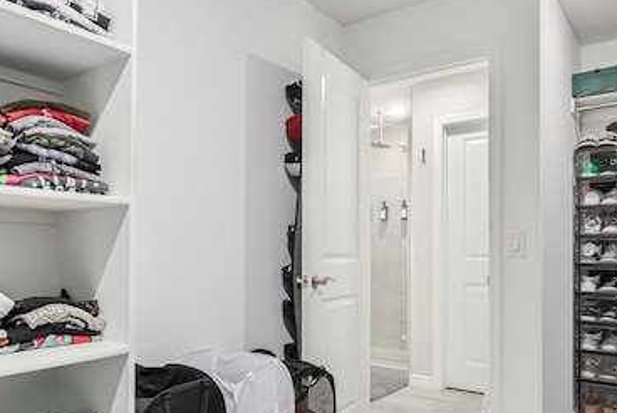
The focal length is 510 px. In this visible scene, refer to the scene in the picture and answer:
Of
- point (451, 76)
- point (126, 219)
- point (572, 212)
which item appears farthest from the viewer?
point (451, 76)

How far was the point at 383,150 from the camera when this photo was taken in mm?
5450

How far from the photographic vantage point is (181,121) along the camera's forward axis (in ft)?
6.82

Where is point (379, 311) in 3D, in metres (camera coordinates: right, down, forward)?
(0.74, 1.11, 5.29)

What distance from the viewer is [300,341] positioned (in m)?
2.38

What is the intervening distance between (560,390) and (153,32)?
9.01 feet

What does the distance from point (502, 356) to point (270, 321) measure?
1.18 m

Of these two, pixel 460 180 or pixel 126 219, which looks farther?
pixel 460 180

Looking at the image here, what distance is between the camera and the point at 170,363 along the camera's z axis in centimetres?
186

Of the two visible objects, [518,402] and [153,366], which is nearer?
[153,366]

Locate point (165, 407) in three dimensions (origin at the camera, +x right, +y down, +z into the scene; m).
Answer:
(-0.43, 0.60, 1.43)

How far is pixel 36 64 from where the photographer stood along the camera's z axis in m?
1.50

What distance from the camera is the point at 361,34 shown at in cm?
319

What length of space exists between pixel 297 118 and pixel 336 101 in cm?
21

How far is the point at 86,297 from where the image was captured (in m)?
1.48

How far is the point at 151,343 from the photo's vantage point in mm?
1861

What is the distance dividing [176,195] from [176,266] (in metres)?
0.28

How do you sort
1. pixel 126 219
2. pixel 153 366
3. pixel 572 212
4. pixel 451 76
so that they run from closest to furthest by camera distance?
1. pixel 126 219
2. pixel 153 366
3. pixel 572 212
4. pixel 451 76

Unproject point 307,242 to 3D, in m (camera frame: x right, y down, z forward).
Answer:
(-0.01, 0.17, 2.35)

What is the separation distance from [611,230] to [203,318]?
257 centimetres

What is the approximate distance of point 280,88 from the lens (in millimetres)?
2667

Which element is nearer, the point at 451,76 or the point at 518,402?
the point at 518,402

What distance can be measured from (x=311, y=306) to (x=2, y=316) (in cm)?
138
